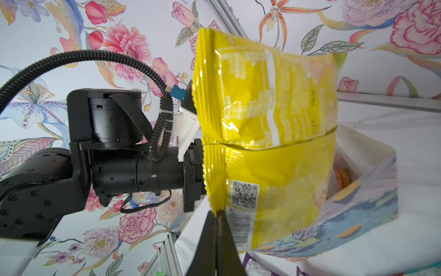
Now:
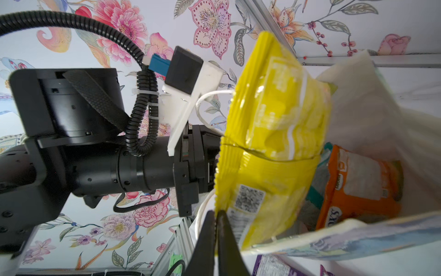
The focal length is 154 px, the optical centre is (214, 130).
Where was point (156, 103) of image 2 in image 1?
[171, 120]
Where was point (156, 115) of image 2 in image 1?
[170, 129]
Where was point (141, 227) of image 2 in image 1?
[124, 243]
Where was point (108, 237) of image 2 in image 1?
[88, 254]
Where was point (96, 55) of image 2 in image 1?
[102, 72]
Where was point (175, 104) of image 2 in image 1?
[185, 122]
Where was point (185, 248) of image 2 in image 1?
[170, 266]
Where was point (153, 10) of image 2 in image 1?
[158, 39]
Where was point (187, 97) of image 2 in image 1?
[195, 117]
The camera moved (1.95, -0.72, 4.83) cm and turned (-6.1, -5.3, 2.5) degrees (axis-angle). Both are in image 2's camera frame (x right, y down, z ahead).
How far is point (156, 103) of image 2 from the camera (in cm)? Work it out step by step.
Match in image 1: (171, 120)
Lens distortion: small
Without the rotation = (171, 120) rotated by (6.1, 5.3, -2.5) degrees = (185, 105)
Parallax in x = 185 - 156 = 29 px
Pixels from centre = 185 - 214 = -29 px
Depth = (focal length · move right - pixels from centre · move ahead) / parallax = (154 · 1.95 - (-29) · 4.83) / 29 = (300.3 - (-140.07)) / 29 = 440.37 / 29 = 15.2 cm
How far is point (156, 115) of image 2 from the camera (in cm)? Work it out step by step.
Match in image 1: (170, 129)
Lens distortion: small
Without the rotation = (170, 129) rotated by (6.1, 5.3, -2.5) degrees = (185, 114)
Parallax in x = 185 - 156 = 29 px
Pixels from centre = 185 - 214 = -29 px
Depth = (focal length · move right - pixels from centre · move ahead) / parallax = (154 · 1.95 - (-29) · 4.83) / 29 = (300.3 - (-140.07)) / 29 = 440.37 / 29 = 15.2 cm
